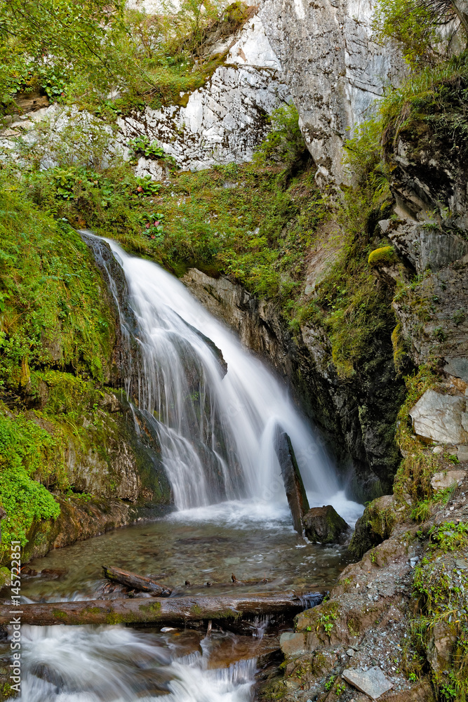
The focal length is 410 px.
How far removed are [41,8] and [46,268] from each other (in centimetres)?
353

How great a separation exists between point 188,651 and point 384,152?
6468 millimetres

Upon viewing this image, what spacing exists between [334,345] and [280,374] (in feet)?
11.6

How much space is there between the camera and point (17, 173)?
37.7ft

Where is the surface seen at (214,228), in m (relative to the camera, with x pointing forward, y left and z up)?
(12.28, 0.58, 3.63)

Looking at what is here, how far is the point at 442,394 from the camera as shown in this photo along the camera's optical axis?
4324 millimetres

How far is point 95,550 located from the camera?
5410 millimetres

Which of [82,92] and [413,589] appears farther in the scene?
[82,92]

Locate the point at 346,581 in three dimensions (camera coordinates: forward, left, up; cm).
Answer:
(356, -97, -198)

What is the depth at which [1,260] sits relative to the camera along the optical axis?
6.07 m

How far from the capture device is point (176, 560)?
203 inches

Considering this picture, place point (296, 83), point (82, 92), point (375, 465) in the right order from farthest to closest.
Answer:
1. point (82, 92)
2. point (296, 83)
3. point (375, 465)

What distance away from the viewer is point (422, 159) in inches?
195

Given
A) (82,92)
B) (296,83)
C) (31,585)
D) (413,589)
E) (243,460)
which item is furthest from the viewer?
(82,92)

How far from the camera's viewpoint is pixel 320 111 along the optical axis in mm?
9820

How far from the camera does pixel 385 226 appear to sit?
571cm

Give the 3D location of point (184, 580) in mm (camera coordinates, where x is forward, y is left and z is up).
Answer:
(4594, 552, -2546)

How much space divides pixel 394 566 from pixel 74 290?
6552mm

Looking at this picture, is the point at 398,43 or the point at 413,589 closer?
the point at 413,589

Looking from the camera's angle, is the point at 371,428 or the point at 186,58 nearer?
the point at 371,428

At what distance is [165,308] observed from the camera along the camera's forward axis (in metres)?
10.2

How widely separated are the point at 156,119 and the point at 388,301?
1262cm

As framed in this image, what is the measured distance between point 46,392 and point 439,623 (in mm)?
5675
